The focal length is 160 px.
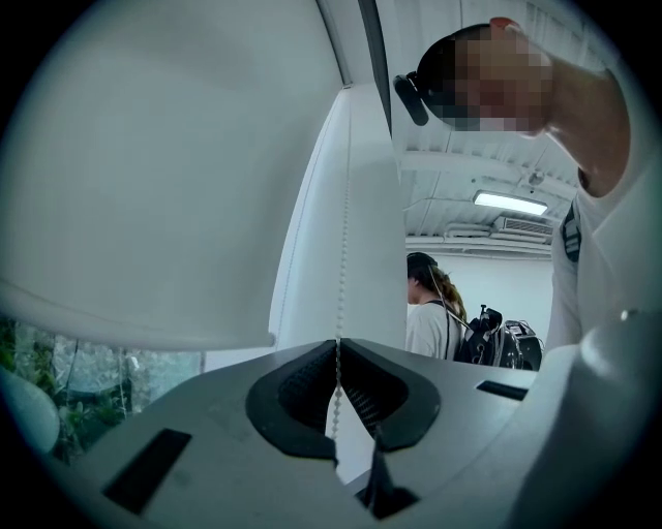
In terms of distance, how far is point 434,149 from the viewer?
4.027 ft

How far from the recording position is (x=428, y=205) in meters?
1.995

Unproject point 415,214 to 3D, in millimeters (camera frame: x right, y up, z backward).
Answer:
(1299, 793, -2239)

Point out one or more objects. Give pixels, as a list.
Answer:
- chain (343, 258)

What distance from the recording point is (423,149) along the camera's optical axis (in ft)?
4.164

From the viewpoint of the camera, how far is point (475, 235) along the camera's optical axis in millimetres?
2036

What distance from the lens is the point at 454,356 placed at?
37.6 cm

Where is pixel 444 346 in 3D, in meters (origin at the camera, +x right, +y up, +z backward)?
(0.337, -0.250, -0.383)

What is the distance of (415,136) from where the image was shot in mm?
1171

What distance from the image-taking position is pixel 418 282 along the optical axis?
0.592m

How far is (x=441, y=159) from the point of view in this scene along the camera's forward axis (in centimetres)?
124.7
